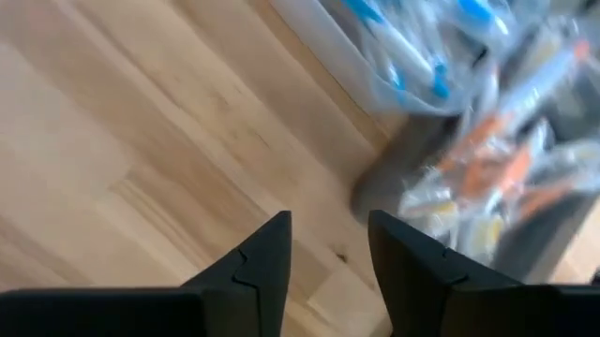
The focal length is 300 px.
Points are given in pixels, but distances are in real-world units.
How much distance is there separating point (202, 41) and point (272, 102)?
0.07 metres

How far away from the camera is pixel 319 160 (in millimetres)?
248

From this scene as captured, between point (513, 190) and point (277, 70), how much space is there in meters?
0.19

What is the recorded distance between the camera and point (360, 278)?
0.27 m

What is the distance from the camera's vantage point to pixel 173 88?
0.21 metres

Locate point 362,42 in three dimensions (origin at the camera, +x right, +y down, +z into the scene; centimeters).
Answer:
(3.8, -8.5, 20.5)

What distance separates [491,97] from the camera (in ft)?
0.65

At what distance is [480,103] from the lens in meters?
0.20

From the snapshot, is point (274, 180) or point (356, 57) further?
point (274, 180)

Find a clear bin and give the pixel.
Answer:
[423, 56]

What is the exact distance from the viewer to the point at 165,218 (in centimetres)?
21.3

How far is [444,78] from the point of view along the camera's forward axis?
0.638 feet

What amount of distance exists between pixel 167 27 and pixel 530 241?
30.2 cm

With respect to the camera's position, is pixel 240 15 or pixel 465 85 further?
pixel 240 15

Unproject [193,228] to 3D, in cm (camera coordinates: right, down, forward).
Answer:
(-8.1, 4.4, 21.9)

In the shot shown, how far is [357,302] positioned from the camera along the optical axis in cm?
26.7

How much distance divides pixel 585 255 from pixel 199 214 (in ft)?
1.43

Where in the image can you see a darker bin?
(507,178)
